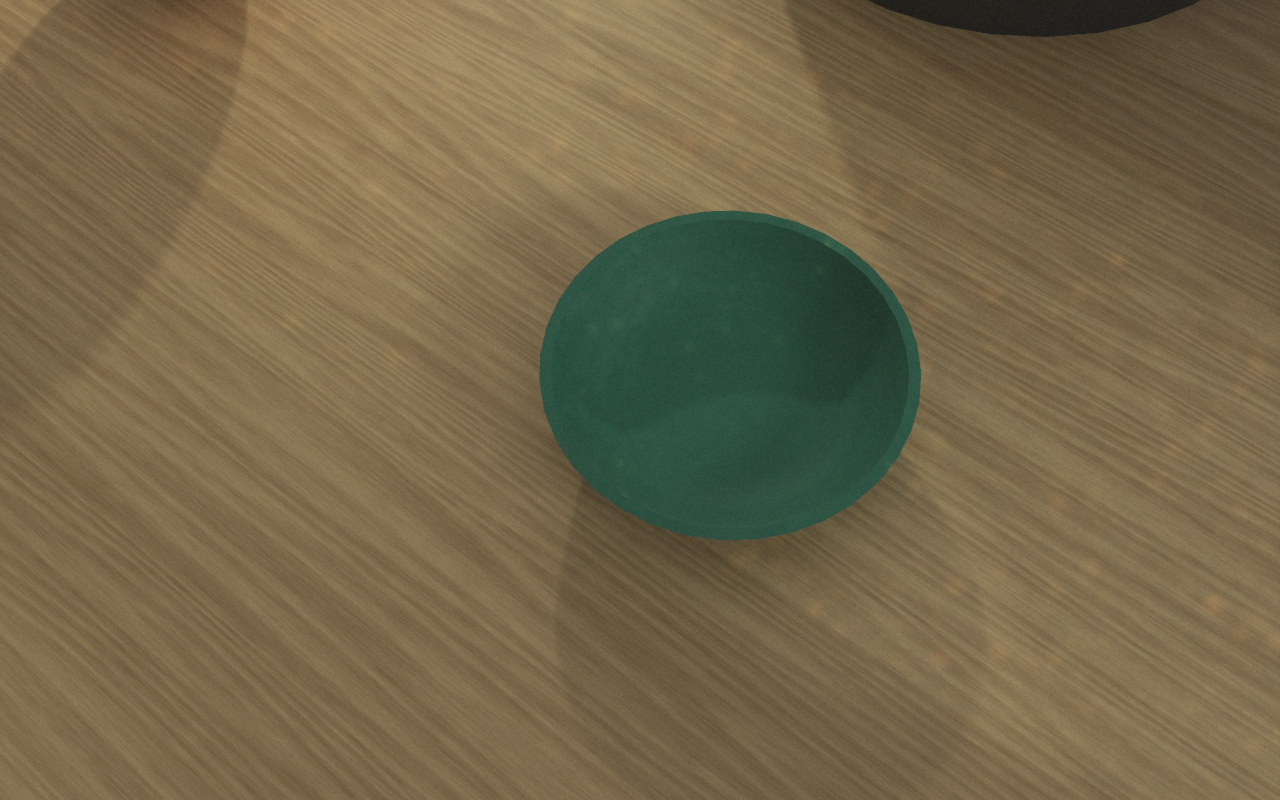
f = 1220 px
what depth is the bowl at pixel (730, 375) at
That's 12.8in.
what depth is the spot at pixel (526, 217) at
That's 14.0in.
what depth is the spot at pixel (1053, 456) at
That's 12.4in.
